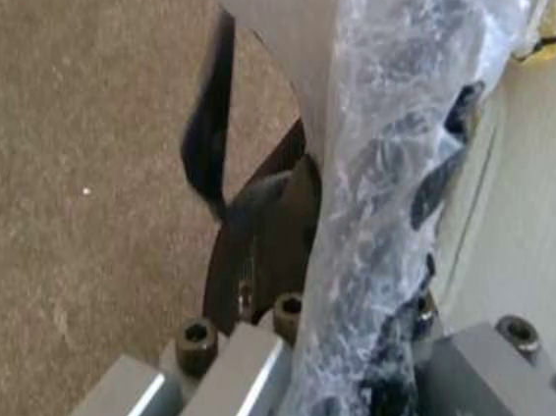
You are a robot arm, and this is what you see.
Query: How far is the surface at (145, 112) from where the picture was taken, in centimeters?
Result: 41 centimeters
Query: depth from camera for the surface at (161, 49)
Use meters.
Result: 0.44 meters
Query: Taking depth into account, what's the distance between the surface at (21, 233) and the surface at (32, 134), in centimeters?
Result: 6 centimeters
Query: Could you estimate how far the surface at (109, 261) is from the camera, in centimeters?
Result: 36 centimeters
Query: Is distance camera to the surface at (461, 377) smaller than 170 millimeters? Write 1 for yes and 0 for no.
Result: 1
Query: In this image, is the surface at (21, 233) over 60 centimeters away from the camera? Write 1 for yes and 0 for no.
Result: 0
